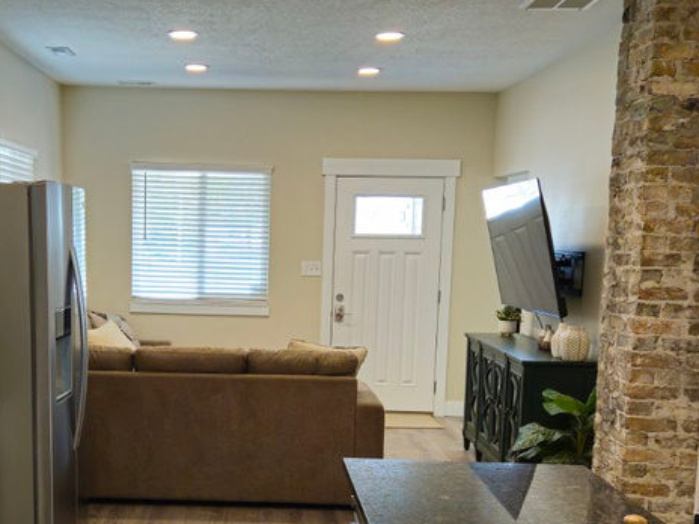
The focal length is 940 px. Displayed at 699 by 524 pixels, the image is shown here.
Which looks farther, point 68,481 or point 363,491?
point 68,481

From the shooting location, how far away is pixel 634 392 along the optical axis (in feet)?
13.6

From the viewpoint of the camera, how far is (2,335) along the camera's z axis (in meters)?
3.53

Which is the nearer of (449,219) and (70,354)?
(70,354)

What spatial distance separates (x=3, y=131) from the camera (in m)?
5.96

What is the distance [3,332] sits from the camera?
3.53 metres

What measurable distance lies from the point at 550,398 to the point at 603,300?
0.78 m

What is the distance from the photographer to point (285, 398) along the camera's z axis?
5113mm

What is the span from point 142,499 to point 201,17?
267 centimetres

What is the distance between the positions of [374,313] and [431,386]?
809 millimetres

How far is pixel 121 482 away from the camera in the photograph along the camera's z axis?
5.06 metres

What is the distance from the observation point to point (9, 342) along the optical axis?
3535 millimetres

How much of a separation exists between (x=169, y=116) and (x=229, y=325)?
1824 mm

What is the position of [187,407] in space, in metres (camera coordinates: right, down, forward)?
(-0.89, 0.80, 5.04)

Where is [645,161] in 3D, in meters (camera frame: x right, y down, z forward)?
(1.21, -0.40, 4.13)

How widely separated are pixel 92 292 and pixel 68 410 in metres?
4.05

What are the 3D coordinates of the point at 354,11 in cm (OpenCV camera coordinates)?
(1, -128, 501)

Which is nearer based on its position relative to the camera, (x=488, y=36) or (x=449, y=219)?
(x=488, y=36)

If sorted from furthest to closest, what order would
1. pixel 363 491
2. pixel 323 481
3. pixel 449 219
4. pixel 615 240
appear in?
1. pixel 449 219
2. pixel 323 481
3. pixel 615 240
4. pixel 363 491

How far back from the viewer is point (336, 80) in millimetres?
7330

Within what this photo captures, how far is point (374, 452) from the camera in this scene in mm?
5177

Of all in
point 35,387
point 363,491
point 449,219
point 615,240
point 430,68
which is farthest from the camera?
point 449,219

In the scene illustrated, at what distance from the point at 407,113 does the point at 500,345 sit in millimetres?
2617
